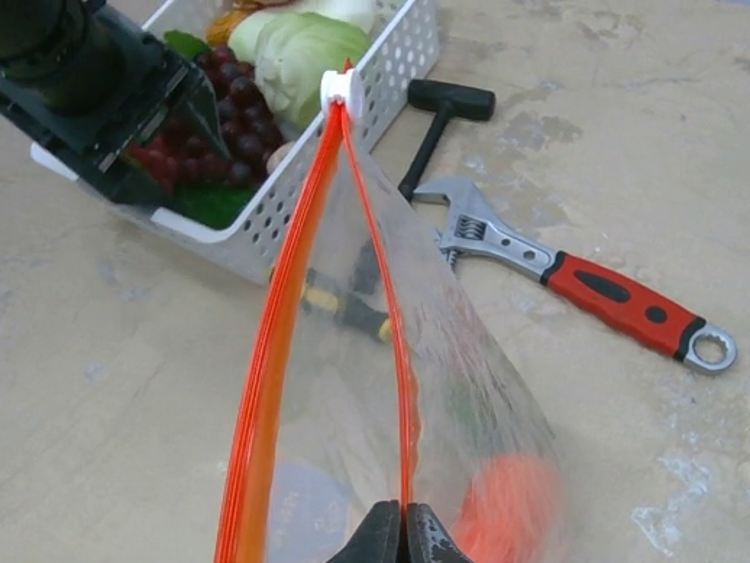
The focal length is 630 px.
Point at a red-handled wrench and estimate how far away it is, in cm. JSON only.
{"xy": [608, 295], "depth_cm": 42.1}
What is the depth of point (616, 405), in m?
0.405
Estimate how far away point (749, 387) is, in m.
0.396
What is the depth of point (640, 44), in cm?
53.6
